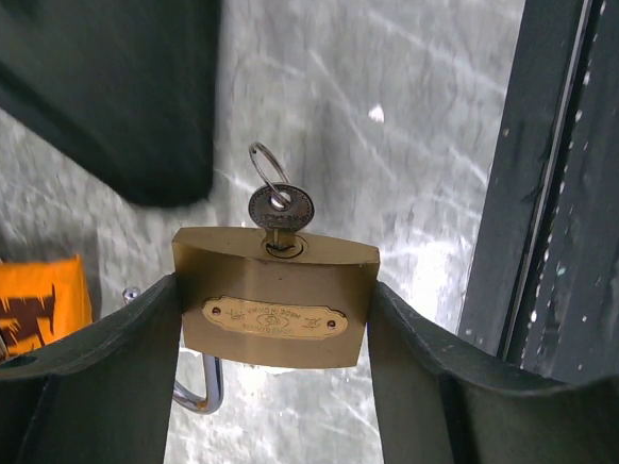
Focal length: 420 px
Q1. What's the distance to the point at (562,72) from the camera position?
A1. 24.5 cm.

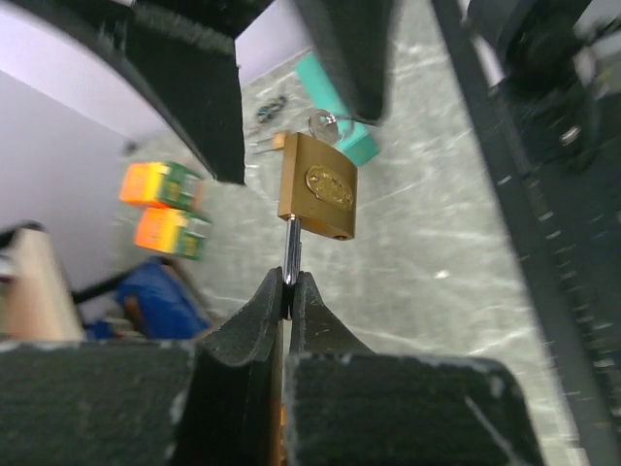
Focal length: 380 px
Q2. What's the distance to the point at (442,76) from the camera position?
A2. 48.8 cm.

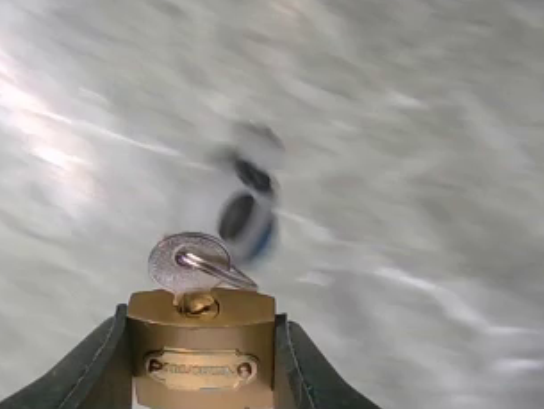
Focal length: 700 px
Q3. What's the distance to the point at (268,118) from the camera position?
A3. 30.9 cm.

